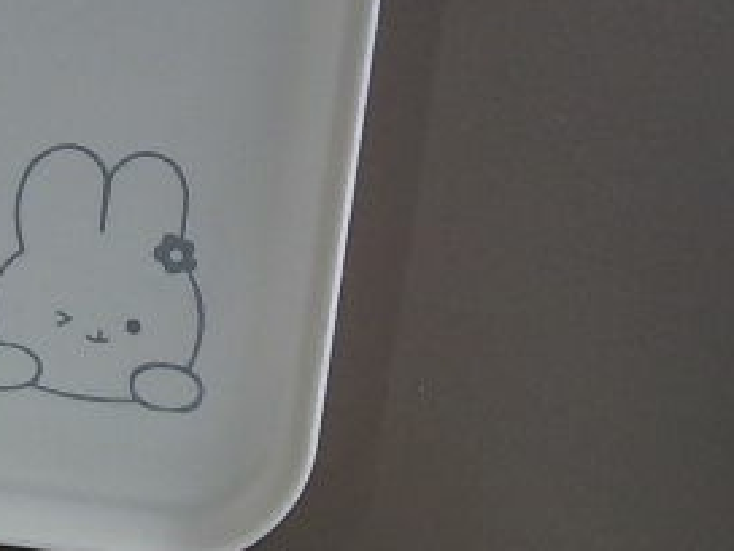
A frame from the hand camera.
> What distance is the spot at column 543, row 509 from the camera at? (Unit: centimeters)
31.5 cm
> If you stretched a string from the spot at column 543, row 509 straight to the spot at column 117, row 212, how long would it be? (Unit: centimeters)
12.8 cm
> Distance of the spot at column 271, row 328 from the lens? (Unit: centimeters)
30.2 cm
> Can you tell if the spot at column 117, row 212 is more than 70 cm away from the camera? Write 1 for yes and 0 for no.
0
